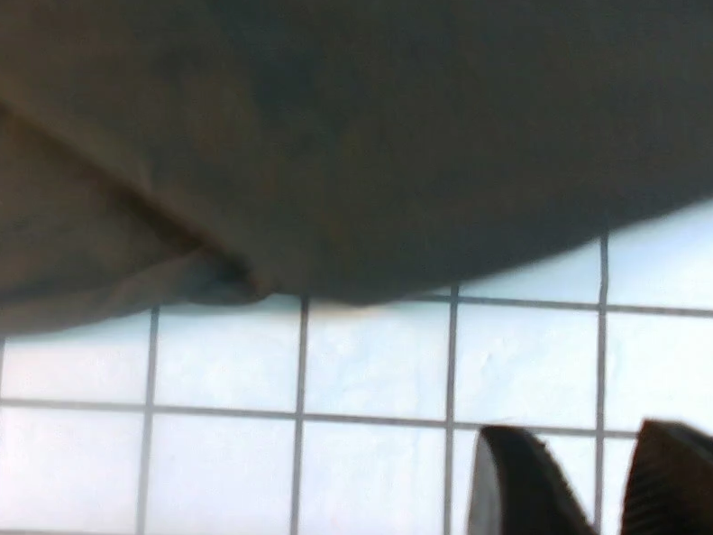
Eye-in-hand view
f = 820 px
What's the length of the vector from the surface at (579,289) to the surface at (510,133), in cm? Answer: About 5.5 cm.
What's the length of the vector from the surface at (34,109) to the surface at (118,195), in cm? Answer: About 3.9 cm.
What's the length of the vector from the surface at (445,300) to the surface at (59,248), in cm? Answer: About 12.4 cm.
How far back from the lens is the surface at (579,289), in cm? Answer: About 26.9 cm.
